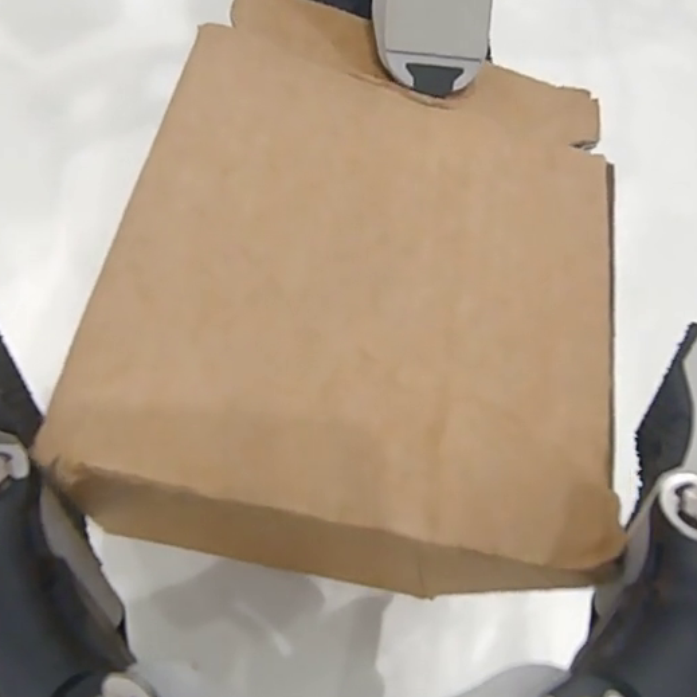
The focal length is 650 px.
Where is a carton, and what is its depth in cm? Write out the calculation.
Position in the image: (353, 305)
Opposite edges: (117, 231), (610, 401)
Size in the image = √((610 - 117)² + (401 - 231)²) = 521 px
Actual size ≈ 8.0 cm
Depth = focal length × actual size / size in the image = 650 × 8.0 / 521 = 10.0 cm
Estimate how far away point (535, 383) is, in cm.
9.9
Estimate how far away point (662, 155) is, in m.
0.253
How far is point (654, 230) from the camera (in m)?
0.234
